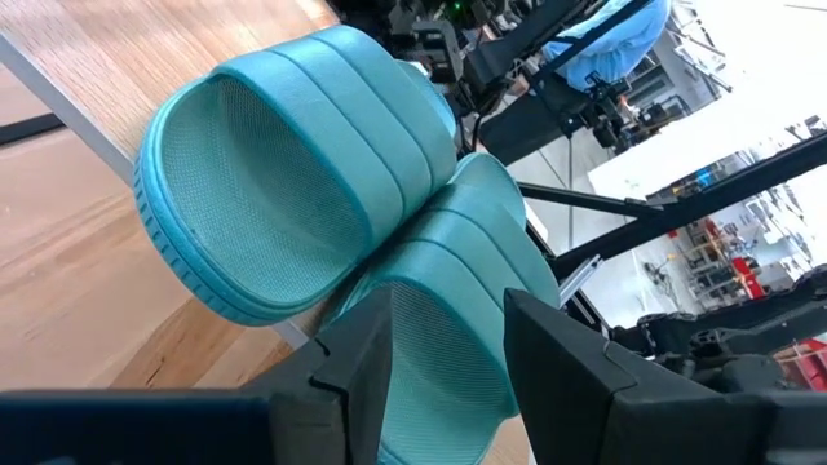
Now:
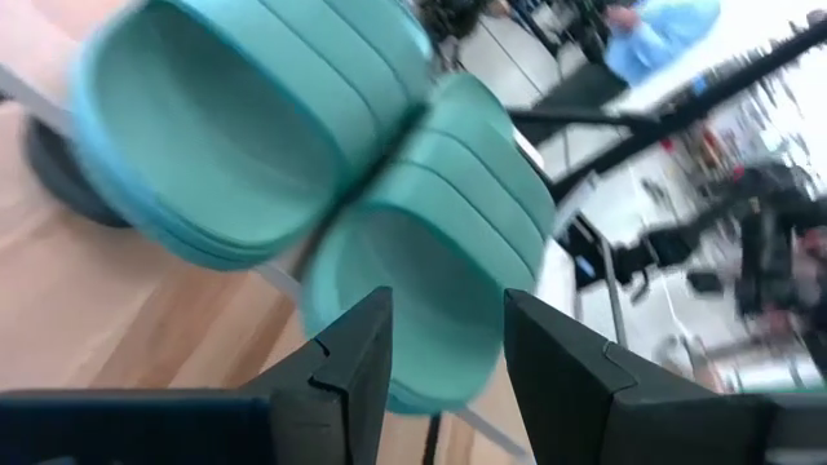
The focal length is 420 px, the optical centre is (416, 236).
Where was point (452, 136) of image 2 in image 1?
[471, 219]
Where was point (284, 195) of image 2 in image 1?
[311, 258]
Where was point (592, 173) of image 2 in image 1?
[596, 256]
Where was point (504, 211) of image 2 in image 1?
hidden
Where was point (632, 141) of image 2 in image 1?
[635, 225]
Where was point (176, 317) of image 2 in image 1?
[176, 351]
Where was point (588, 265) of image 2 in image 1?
hidden
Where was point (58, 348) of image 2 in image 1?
[59, 370]
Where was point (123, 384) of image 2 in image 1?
hidden
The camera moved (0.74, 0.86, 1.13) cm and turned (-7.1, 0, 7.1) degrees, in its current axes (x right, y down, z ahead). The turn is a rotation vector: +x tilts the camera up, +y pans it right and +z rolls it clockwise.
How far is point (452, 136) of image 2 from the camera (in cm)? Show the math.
Match in image 1: (471, 219)
Lens distortion: small
With the camera's turn undone = (471, 219) rotated by (7.1, 0, -7.1) degrees = (466, 160)
Disparity in y = 160 − 136 = 24 px
Pixels from centre = 160 − 236 = -76 px
Depth = (focal length × move down − pixels from centre × move ahead) ÷ disparity = (420 × 0.86 − (-76) × 1.13) ÷ 24 = (361.2 − (-85.88)) ÷ 24 = 447.08 ÷ 24 = 18.6 cm
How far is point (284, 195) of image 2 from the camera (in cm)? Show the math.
Match in image 1: (311, 258)
Lens distortion: small
With the camera's turn undone = (311, 258) rotated by (7.1, 0, -7.1) degrees = (311, 219)
Disparity in x = 311 − 284 = 27 px
Pixels from centre = 311 − 416 = -105 px
Depth = (focal length × move right − pixels from centre × move ahead) ÷ disparity = (420 × 0.74 − (-105) × 1.13) ÷ 27 = (310.8 − (-118.65)) ÷ 27 = 429.45 ÷ 27 = 15.9 cm
